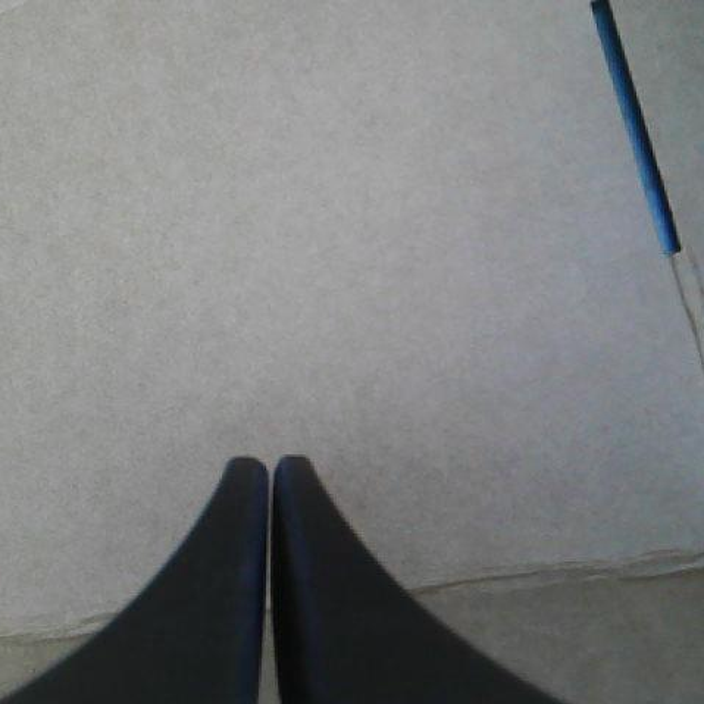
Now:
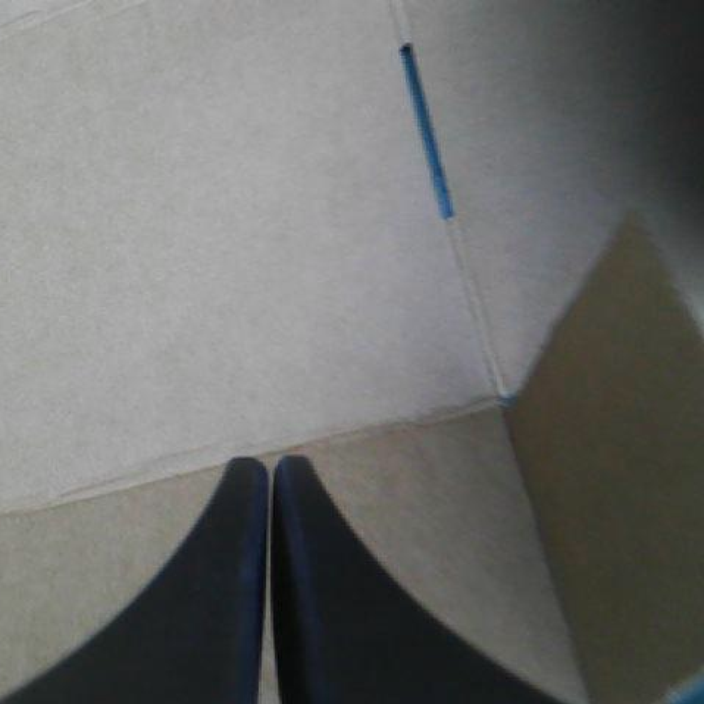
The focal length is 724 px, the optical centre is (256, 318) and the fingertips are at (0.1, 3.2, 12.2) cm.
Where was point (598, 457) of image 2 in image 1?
out of view
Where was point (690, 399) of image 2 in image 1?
out of view
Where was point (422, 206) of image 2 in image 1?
[629, 234]
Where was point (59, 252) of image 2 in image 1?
[94, 278]
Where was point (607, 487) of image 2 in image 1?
out of view
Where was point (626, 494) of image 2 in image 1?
out of view
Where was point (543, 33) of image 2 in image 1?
out of view
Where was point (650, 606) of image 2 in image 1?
out of view
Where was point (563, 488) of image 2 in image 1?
out of view
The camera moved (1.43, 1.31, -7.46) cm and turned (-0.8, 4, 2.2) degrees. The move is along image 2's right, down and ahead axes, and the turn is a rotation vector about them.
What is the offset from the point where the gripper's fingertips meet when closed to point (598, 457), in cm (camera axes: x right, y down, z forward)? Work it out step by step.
Same point in image 1: out of view, so can't triangulate
Estimated depth: about 17.0 cm
Right of the camera = (x - centre x) * depth / focal length = (598 - 256) * 17.0 / 724 = 8.0 cm
Down from the camera = (y - centre y) * depth / focal length = (457 - 318) * 17.0 / 724 = 3.3 cm
Offset = (right, down, depth) - fingertips = (8.0, 3.3, 17.0) - (0.1, 3.2, 12.2) = (7.9, 0.1, 4.8) cm
Is that point where the fingertips would close? no
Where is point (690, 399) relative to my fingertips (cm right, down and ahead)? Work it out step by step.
Same point in image 1: out of view, so can't triangulate
Estimated depth: about 13.5 cm
Right of the camera = (x - centre x) * depth / focal length = (690 - 256) * 13.5 / 724 = 8.1 cm
Down from the camera = (y - centre y) * depth / focal length = (399 - 318) * 13.5 / 724 = 1.5 cm
Offset = (right, down, depth) - fingertips = (8.1, 1.5, 13.5) - (0.1, 3.2, 12.2) = (8.0, -1.7, 1.3) cm
Is that point where the fingertips would close? no
